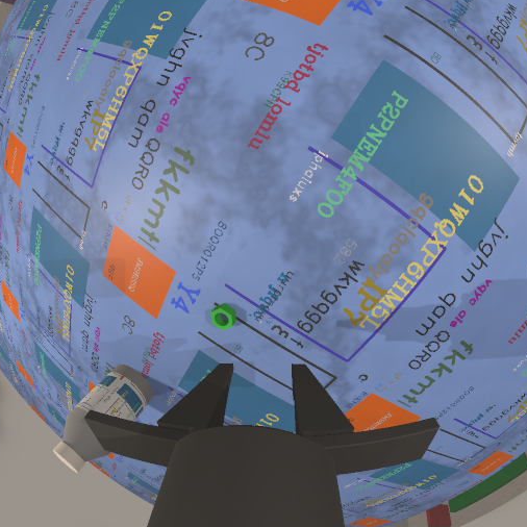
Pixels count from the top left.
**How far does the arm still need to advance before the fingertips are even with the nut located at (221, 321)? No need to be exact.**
I'd say 6 cm.

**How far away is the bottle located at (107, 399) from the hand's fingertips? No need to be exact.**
The bottle located at (107, 399) is 18 cm away.

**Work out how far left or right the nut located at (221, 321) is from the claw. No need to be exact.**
Estimate: 3 cm left.

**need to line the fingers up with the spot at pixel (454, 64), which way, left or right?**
Right!

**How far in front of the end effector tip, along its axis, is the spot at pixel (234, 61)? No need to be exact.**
Estimated 5 cm.

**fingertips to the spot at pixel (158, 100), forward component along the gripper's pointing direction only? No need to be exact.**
Close to 6 cm.

